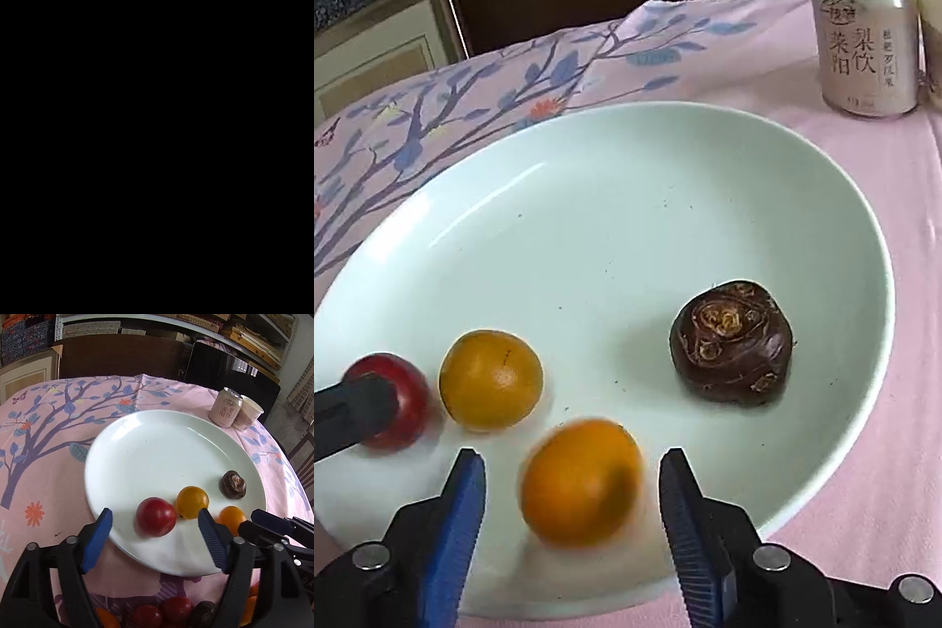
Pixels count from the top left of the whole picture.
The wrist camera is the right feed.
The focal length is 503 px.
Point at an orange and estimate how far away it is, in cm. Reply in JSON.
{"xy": [581, 494], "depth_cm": 13.4}
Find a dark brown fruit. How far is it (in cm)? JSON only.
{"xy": [732, 343], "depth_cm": 15.5}
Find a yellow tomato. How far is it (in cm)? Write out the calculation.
Location: (491, 380)
Opposite edges: (438, 381), (543, 381)
Apparent size = 543 - 438 = 105 px
Actual size ~ 3.8 cm
Distance = focal length * actual size / apparent size = 503 * 3.8 / 105 = 18.2 cm
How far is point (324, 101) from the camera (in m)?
1.164
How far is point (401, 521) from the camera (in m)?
0.090
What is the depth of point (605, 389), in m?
0.188
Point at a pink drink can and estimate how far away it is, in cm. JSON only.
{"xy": [866, 38], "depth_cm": 20.0}
